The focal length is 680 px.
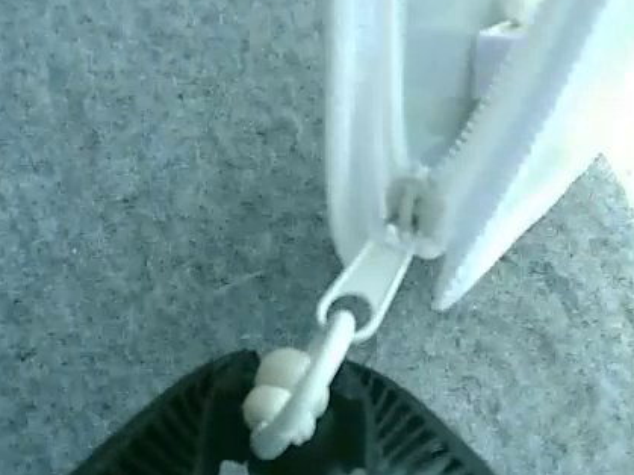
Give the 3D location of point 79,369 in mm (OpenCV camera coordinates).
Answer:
(-73, 41, 210)

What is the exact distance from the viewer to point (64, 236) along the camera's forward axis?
22.1 centimetres

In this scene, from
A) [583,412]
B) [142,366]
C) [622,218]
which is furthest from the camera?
[622,218]

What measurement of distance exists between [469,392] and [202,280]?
98mm

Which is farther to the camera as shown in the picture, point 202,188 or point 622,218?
point 622,218

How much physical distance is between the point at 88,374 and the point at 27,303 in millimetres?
29

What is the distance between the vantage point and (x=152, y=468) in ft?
0.312

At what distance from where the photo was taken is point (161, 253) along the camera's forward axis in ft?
0.741

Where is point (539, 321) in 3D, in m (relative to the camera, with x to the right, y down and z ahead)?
(0.080, 0.030, 0.246)

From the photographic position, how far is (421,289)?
0.240 meters

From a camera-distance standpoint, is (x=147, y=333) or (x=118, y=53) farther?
(x=118, y=53)

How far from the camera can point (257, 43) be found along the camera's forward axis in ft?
0.845

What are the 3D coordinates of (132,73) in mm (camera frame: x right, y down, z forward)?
(-65, -58, 244)

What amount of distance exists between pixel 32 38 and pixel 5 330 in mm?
102

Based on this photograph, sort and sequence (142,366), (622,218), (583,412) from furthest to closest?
(622,218), (583,412), (142,366)

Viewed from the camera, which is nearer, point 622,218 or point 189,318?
point 189,318

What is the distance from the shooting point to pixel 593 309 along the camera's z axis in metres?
0.251

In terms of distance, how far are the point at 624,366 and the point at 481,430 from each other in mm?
61

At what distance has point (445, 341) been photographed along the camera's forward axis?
23.6cm

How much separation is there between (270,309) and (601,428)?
123 millimetres

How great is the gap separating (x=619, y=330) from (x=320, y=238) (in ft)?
0.382

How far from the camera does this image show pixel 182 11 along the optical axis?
0.838 ft

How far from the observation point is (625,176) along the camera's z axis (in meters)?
0.273
